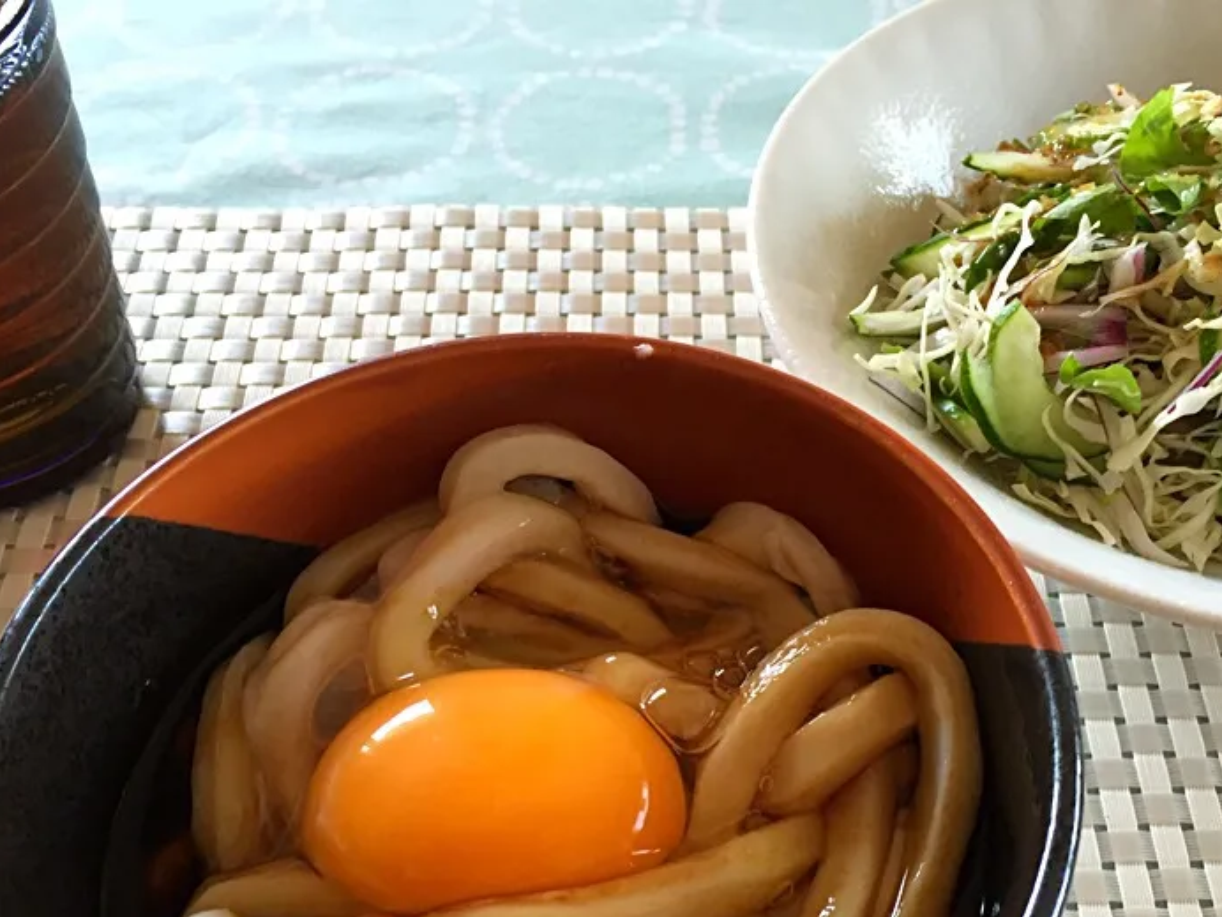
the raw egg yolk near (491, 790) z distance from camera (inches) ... 9.4
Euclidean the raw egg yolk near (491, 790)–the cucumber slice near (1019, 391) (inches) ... 4.3
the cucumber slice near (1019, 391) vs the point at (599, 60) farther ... point at (599, 60)
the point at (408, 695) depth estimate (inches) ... 9.7
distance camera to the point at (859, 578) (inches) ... 10.3
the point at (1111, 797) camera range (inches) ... 11.1
